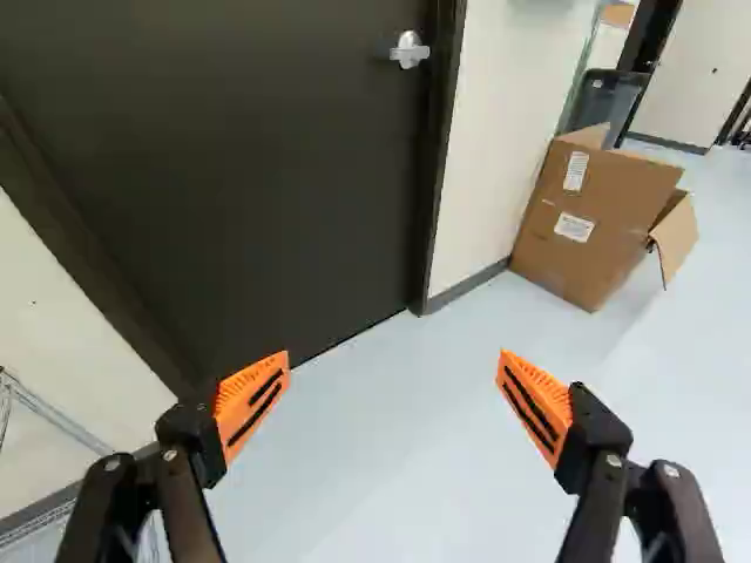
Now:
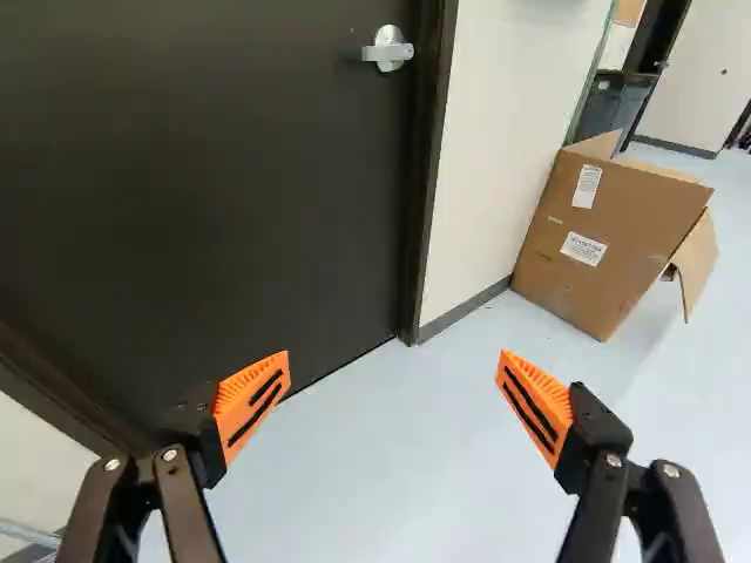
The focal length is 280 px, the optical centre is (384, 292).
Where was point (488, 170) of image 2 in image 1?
[489, 155]
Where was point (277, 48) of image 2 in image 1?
[323, 49]
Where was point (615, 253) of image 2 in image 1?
[601, 230]
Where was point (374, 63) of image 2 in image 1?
[398, 62]
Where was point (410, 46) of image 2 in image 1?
[426, 48]
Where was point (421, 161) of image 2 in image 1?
[433, 145]
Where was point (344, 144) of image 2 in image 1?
[370, 129]
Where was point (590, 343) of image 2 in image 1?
[581, 314]
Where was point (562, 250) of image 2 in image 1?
[555, 229]
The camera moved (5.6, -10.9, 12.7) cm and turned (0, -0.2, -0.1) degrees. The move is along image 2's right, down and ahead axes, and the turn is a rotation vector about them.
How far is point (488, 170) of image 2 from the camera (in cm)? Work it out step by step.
In image 1: (489, 155)
Lens distortion: small
With the camera's turn undone = (489, 155) rotated by (0, 0.2, 0.1) degrees = (490, 155)
Disparity in y = 155 − 170 = -15 px
Pixels from centre = 155 − 292 = -137 px
Depth = (focal length × move down − pixels from centre × move ahead) ÷ disparity = (280 × (-10.9) − (-137) × 12.7) ÷ (-15) = (-3052 − (-1739.9)) ÷ (-15) = -1312.1 ÷ (-15) = 87.5 cm
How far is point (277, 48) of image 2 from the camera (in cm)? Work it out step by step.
In image 1: (323, 49)
Lens distortion: small
With the camera's turn undone = (323, 49) rotated by (0, 0.2, 0.1) degrees = (324, 49)
Disparity in x = 324 − 277 = 47 px
Pixels from centre = 324 − 384 = -60 px
Depth = (focal length × move right − pixels from centre × move ahead) ÷ disparity = (280 × 5.6 − (-60) × 12.7) ÷ 47 = (1568 − (-762)) ÷ 47 = 2330 ÷ 47 = 49.6 cm
